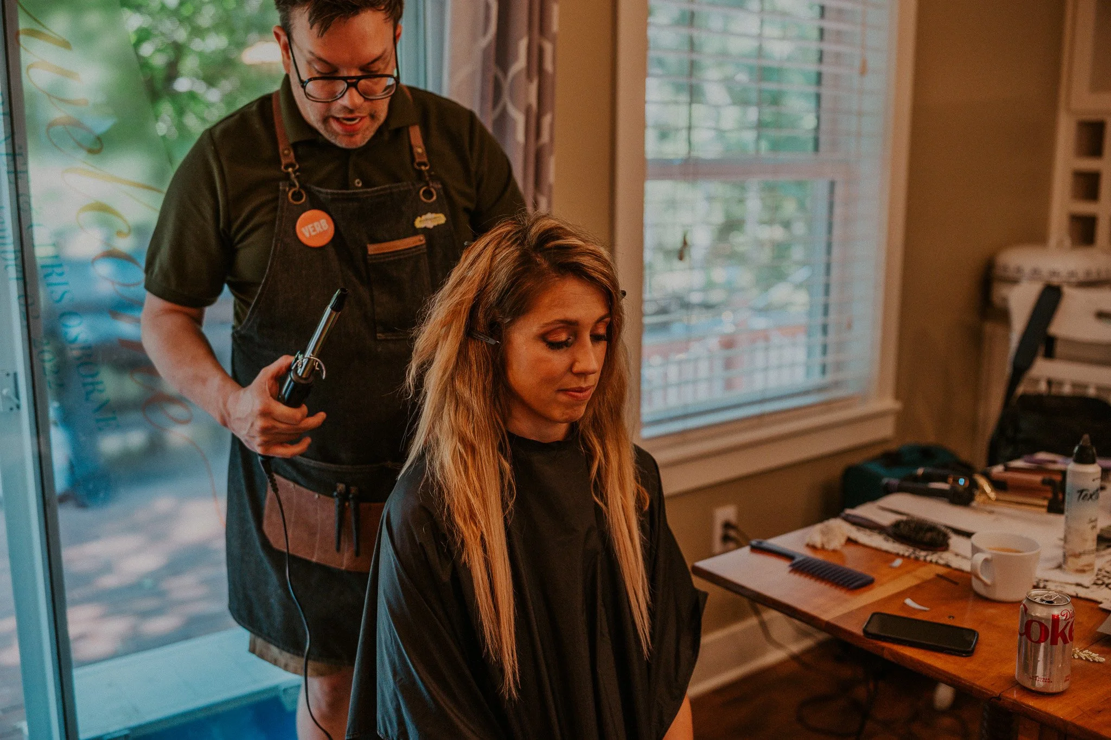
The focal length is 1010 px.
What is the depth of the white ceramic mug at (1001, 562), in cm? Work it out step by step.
Edge pixels: (970, 565), (1037, 565)
Real size across the line of sight: about 10.2 cm
Size in pixels = 1037 - 970 = 67 px
Distance = focal length * real size / size in pixels = 1010 * 10.2 / 67 = 153.8 cm
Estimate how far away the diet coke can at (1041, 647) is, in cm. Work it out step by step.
Edge pixels: (1049, 589), (1041, 692)
Real size across the line of sight: about 13.0 cm
Size in pixels = sqrt((1049 - 1041)^2 + (692 - 589)^2) = 103 px
Distance = focal length * real size / size in pixels = 1010 * 13.0 / 103 = 127.5 cm
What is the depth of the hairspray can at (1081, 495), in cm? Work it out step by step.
Edge pixels: (1086, 434), (1078, 573)
Real size across the line of sight: about 22.4 cm
Size in pixels = sqrt((1086 - 1078)^2 + (573 - 434)^2) = 139 px
Distance = focal length * real size / size in pixels = 1010 * 22.4 / 139 = 162.8 cm
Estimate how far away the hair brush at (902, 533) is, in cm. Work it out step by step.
Edge pixels: (843, 513), (948, 542)
Real size across the line of sight: about 19.1 cm
Size in pixels = sqrt((948 - 843)^2 + (542 - 513)^2) = 109 px
Distance = focal length * real size / size in pixels = 1010 * 19.1 / 109 = 177.0 cm
